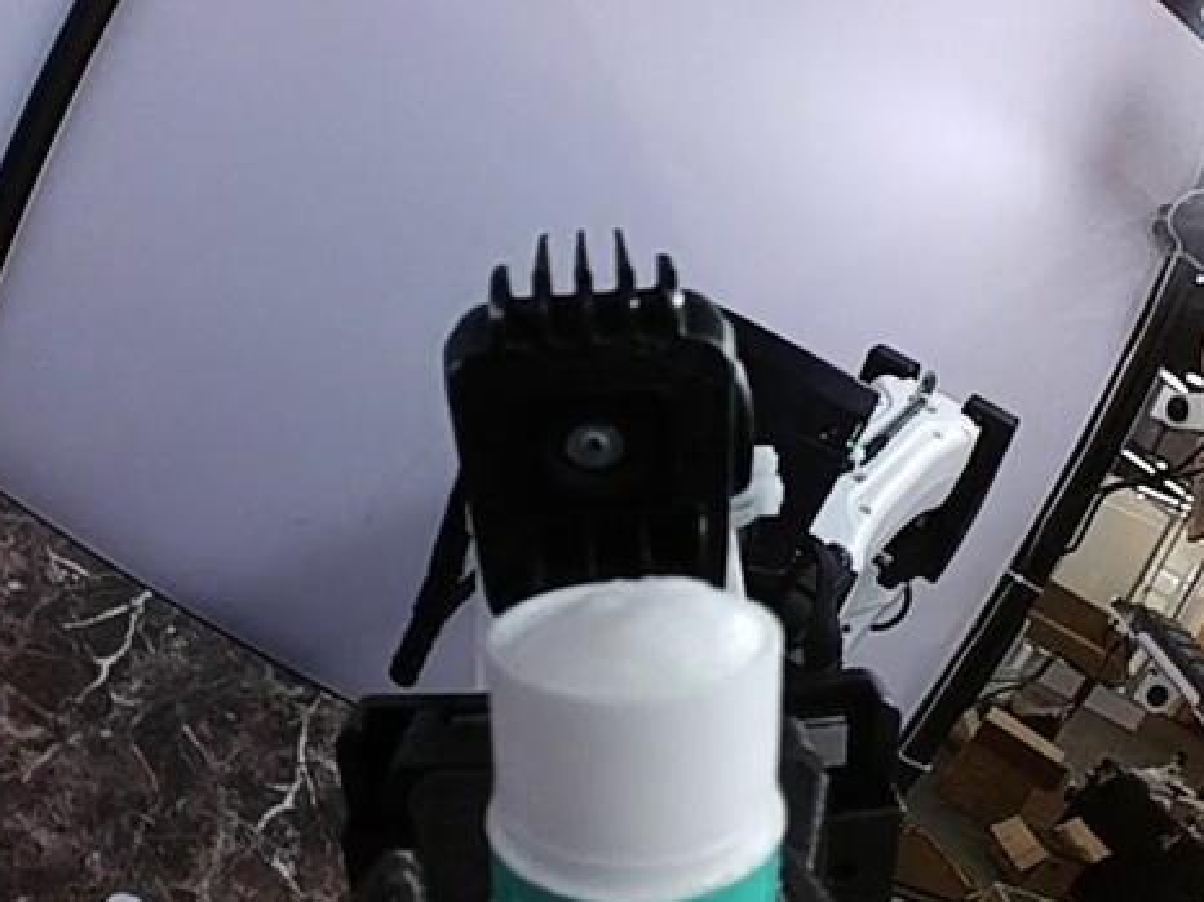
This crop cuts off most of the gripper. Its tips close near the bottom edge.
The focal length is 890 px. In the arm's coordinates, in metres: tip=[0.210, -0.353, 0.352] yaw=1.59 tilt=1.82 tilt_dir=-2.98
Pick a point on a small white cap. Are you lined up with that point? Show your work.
Small white cap: at (636, 693)
Where the gripper would land if lowered straight down: below the picture
Gap right in the picture ~ -0.017 m
Gap up in the picture ~ -0.034 m (measured parallel to the ground, though from here the point appears above the landing spot)
Picture right, in the arm's axes = (cos(yaw), sin(yaw)) = (cos(1.59), sin(1.59)) = (-0.019, 1.000)
Picture up, in the arm's axes = (-sin(yaw), cos(yaw)) = (-1.000, -0.019)
Move = gap right * picture right + gap up * picture up = -0.017 * (-0.019, 1.000) + (-0.034) * (-1.000, -0.019) = (0.034, -0.016) m
Target = tip + move = (0.210, -0.353) + (0.034, -0.016) = (0.244, -0.369) m
Length of the move = sqrt(0.034**2 + (-0.016)**2) = 0.038 m
Lined up (within 0.02 m)? 0.038 >= 0.02, so no
